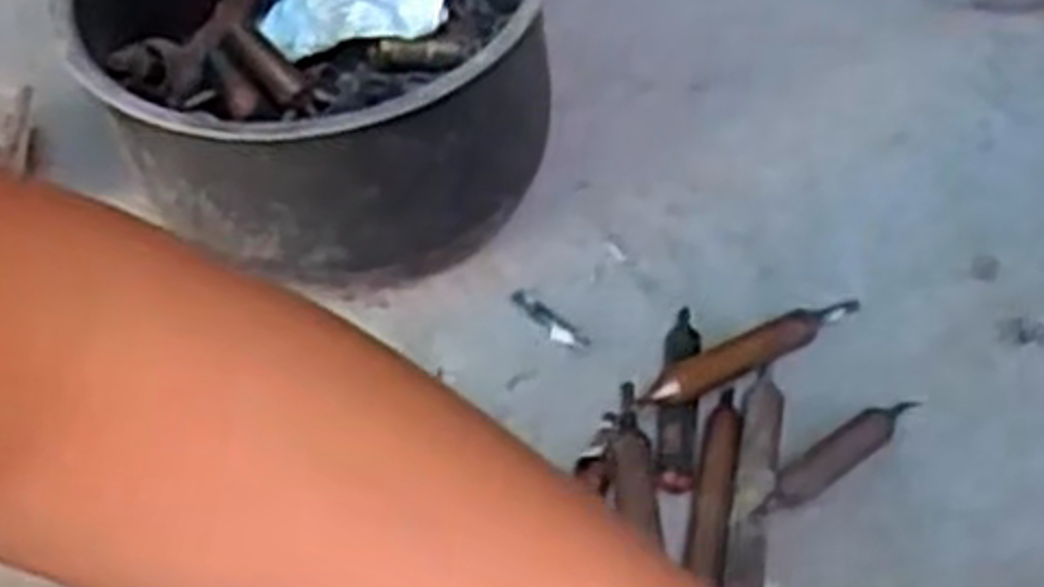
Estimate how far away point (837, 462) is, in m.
0.69
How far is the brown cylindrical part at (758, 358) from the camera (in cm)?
72.2
